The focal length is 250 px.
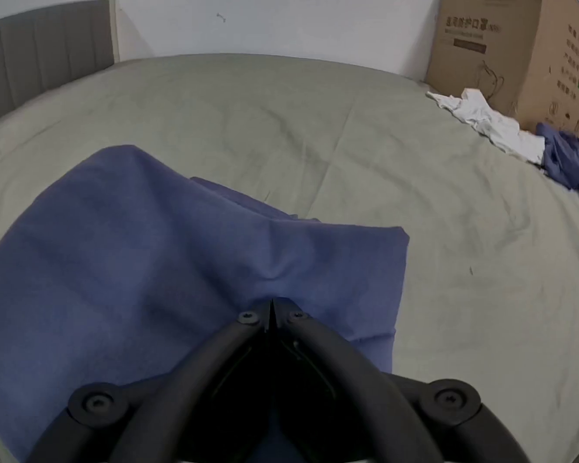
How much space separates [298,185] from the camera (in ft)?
0.69

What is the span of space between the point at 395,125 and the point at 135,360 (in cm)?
41.7

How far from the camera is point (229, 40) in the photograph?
2.697 ft

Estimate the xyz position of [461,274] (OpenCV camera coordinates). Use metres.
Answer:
(0.127, 0.036, 0.155)

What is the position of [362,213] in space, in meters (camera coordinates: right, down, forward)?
(0.058, -0.013, 0.191)

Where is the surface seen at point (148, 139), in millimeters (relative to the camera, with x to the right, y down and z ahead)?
(-168, -105, 247)

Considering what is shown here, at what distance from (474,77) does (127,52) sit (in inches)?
59.58

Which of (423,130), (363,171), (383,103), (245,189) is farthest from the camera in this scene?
(383,103)

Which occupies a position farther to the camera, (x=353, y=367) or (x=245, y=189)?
(x=245, y=189)

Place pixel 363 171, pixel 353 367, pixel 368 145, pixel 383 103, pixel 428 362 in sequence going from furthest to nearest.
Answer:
1. pixel 383 103
2. pixel 368 145
3. pixel 363 171
4. pixel 428 362
5. pixel 353 367

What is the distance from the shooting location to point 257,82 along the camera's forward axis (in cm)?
45.5

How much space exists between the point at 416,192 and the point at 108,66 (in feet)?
4.51

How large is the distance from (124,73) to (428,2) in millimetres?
1213

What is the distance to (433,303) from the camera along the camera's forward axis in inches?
5.50

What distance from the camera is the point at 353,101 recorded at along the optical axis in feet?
1.35

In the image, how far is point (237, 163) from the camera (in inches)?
8.86

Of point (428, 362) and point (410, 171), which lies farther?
point (410, 171)

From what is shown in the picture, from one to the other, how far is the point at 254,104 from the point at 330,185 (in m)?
0.23

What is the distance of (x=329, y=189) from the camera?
209mm

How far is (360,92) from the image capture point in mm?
480

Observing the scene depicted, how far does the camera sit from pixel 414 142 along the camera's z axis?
307 millimetres

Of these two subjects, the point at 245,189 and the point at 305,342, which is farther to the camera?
the point at 245,189

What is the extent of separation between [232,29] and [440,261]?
1.13 metres
